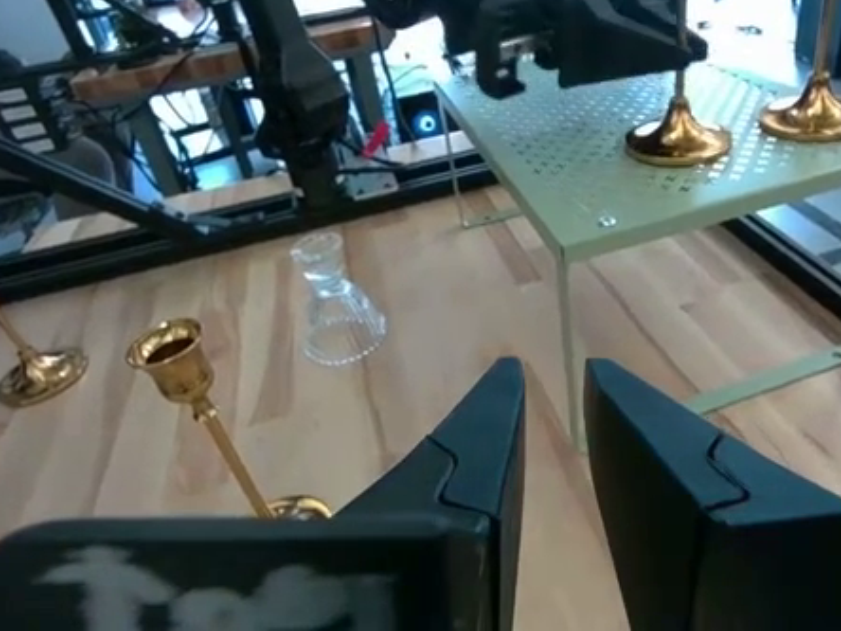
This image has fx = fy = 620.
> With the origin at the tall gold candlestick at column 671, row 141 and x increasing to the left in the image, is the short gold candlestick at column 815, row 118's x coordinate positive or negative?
negative
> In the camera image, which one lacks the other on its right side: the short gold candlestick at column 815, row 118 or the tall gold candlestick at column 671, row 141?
the short gold candlestick
